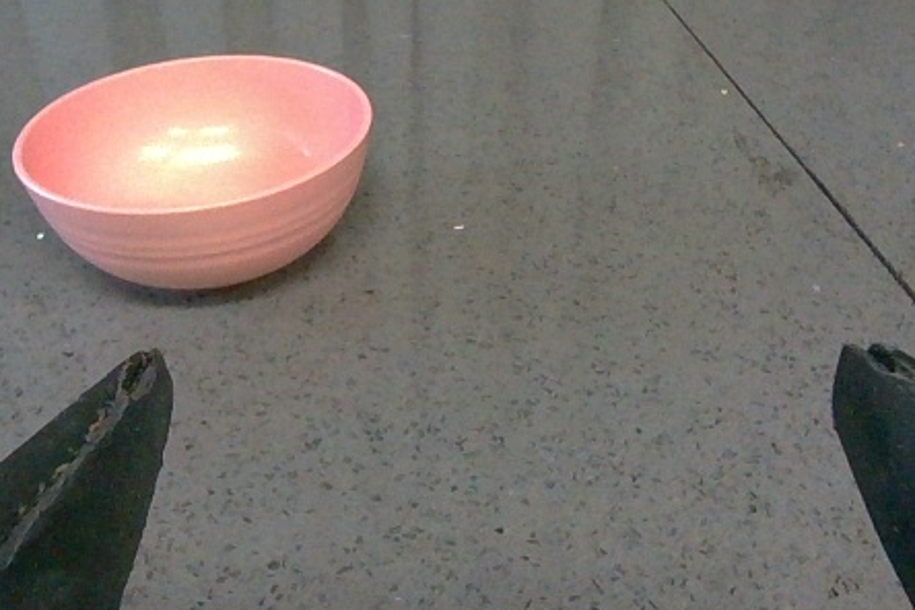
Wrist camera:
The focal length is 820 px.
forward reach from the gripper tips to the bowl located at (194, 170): 0.251 meters
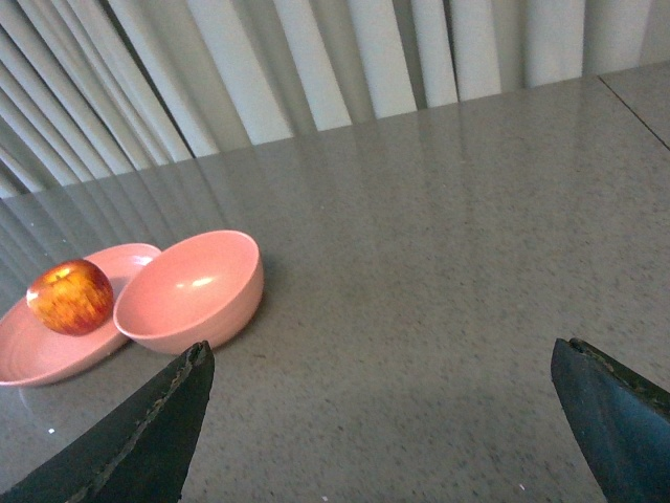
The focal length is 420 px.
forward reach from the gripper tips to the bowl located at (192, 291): 0.268 meters
